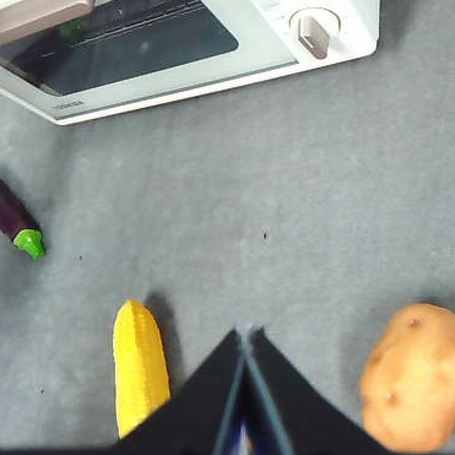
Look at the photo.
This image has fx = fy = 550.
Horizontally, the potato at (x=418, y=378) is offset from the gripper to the right.
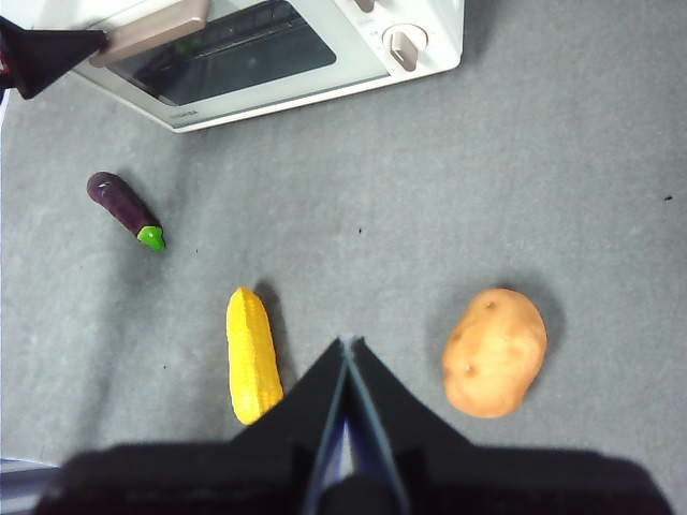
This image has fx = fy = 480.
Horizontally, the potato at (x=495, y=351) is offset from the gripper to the right.
